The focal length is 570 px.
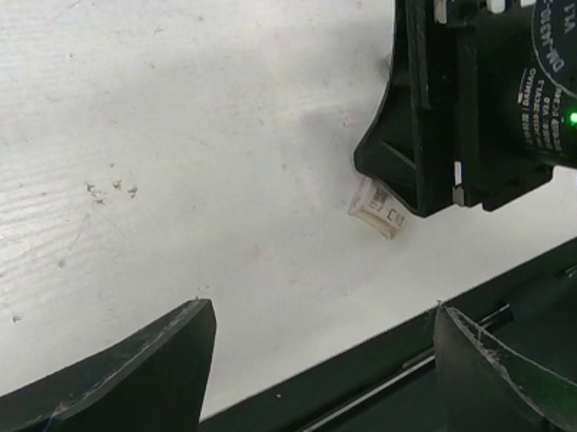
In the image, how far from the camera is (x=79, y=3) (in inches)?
11.16

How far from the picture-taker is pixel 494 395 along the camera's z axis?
8.5cm

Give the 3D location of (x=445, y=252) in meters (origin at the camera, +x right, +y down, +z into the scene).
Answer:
(0.099, 0.023, 0.347)

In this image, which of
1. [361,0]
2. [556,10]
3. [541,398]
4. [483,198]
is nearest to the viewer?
[541,398]

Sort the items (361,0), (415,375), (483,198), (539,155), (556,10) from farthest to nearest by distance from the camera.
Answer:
(361,0) > (415,375) > (483,198) > (539,155) > (556,10)

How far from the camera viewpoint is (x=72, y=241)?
10.24 inches

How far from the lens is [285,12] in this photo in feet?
1.09

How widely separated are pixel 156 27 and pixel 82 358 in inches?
6.51

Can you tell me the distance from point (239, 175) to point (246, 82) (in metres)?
0.05

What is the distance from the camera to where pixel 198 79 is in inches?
11.85

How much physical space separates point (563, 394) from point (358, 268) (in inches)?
9.33

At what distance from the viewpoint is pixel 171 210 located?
0.28 metres

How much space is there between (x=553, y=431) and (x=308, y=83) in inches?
11.15

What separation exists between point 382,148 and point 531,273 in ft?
0.55

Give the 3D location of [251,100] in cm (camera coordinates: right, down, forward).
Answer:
(-1.9, -6.2, 31.1)

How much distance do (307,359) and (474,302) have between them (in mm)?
127

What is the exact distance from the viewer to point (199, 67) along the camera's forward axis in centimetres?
30.3

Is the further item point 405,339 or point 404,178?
point 405,339

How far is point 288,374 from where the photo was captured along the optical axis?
0.948 ft

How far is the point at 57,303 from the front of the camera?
0.25 metres

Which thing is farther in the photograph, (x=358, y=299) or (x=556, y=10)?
(x=358, y=299)

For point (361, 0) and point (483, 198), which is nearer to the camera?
point (483, 198)

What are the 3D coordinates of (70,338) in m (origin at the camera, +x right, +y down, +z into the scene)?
(-0.095, 0.054, 0.252)
